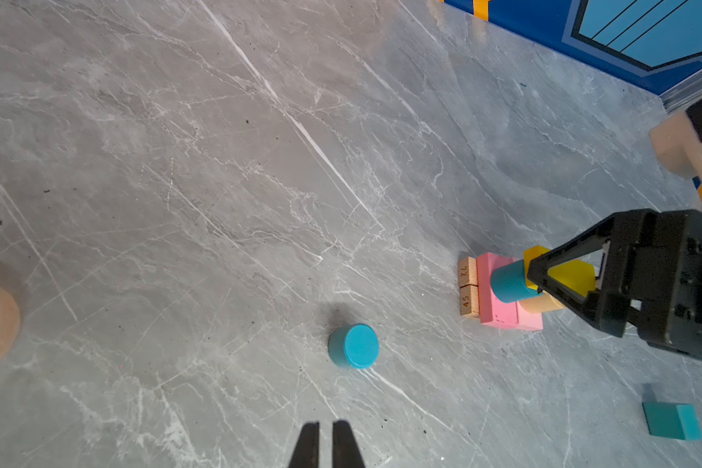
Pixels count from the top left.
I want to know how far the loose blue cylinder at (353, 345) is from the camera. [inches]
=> It's 9.2 inches away.
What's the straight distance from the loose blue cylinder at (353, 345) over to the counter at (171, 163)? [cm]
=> Looks like 18.7 centimetres.
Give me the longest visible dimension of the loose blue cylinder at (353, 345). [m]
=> My estimate is 0.039 metres.
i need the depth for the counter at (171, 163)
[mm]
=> 257 millimetres or so.
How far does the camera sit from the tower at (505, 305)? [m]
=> 0.294 metres or so.
